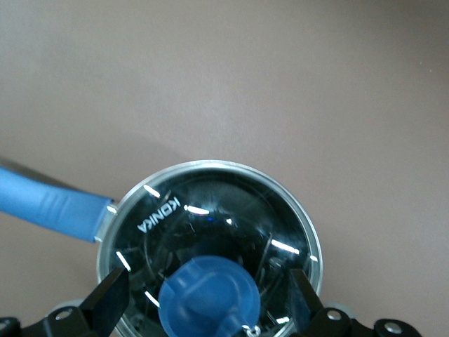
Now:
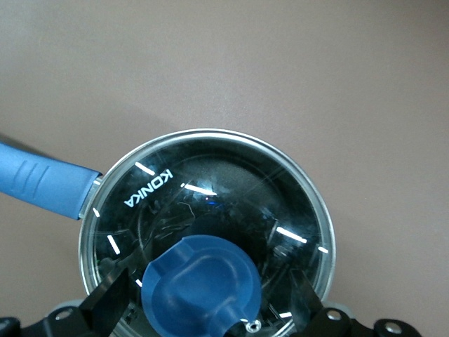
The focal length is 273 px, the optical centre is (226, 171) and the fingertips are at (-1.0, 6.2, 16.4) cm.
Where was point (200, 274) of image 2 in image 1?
[208, 290]
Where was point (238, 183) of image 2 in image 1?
[236, 204]
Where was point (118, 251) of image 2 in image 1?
[128, 266]
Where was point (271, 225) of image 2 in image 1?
[266, 240]
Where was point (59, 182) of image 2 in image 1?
[78, 210]
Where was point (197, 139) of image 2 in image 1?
[200, 170]
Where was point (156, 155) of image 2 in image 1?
[164, 185]
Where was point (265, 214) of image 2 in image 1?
[261, 232]
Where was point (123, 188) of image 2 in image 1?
[135, 214]
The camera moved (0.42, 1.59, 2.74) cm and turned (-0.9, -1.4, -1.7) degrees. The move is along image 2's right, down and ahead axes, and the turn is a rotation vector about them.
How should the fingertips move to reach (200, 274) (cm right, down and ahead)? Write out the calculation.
In image 1: (208, 290)
Lens distortion: small
Corrected for the turn = (208, 290) rotated by (0.9, 1.4, 1.7) degrees = (211, 284)
Parallax in x = 211 - 200 = 11 px
Pixels from centre = 211 - 226 = -15 px
Depth = (focal length * move right - pixels from centre * move ahead) / parallax = (273 * 0.42 - (-15) * 2.74) / 11 = (114.66 - (-41.1)) / 11 = 155.76 / 11 = 14.2 cm
Right of the camera = (x - centre x) * depth / focal length = (200 - 226) * 14.2 / 273 = -1.4 cm
Down from the camera = (y - centre y) * depth / focal length = (274 - 171) * 14.2 / 273 = 5.4 cm
From the fingertips = (right, down, depth) - fingertips = (-1.4, 5.4, 14.2) - (-1.0, 6.2, 16.4) = (-0.4, -0.8, -2.2) cm
Between the fingers? maybe
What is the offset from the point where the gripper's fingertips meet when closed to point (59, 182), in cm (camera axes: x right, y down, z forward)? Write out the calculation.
In image 1: (78, 210)
Lens distortion: small
Corrected for the turn = (78, 210) rotated by (0.9, 1.4, 1.7) degrees = (86, 201)
Parallax in x = 86 - 59 = 27 px
Pixels from centre = 86 - 226 = -140 px
Depth = (focal length * move right - pixels from centre * move ahead) / parallax = (273 * 0.42 - (-140) * 2.74) / 27 = (114.66 - (-383.6)) / 27 = 498.26 / 27 = 18.5 cm
Right of the camera = (x - centre x) * depth / focal length = (59 - 226) * 18.5 / 273 = -11.3 cm
Down from the camera = (y - centre y) * depth / focal length = (182 - 171) * 18.5 / 273 = 0.7 cm
From the fingertips = (right, down, depth) - fingertips = (-11.3, 0.7, 18.5) - (-1.0, 6.2, 16.4) = (-10.3, -5.5, 2.1) cm
Between the fingers? no
